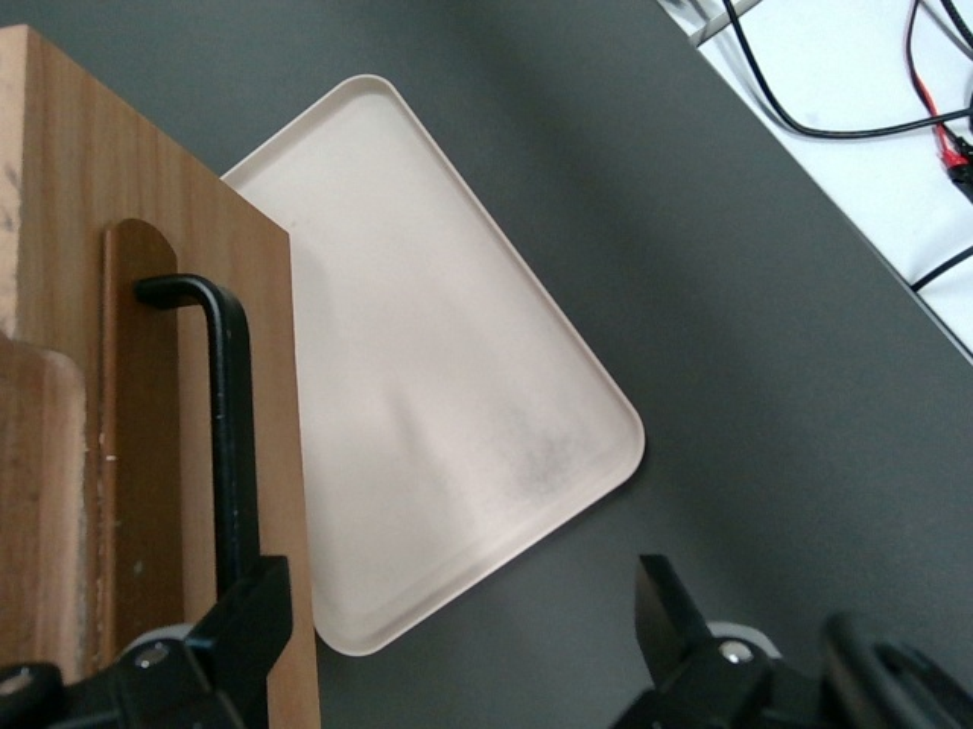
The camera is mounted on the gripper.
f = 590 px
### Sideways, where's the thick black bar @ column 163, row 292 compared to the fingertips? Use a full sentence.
To be in line with the thick black bar @ column 163, row 292, the fingertips should slide 9.5 cm to the left.

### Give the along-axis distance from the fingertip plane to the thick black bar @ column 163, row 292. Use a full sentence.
To be level with the thick black bar @ column 163, row 292, the gripper must still advance 3.8 cm.

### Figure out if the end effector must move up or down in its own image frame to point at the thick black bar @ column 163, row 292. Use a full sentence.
To aim directly at the thick black bar @ column 163, row 292, the end effector must shift, in its own camera frame, up.

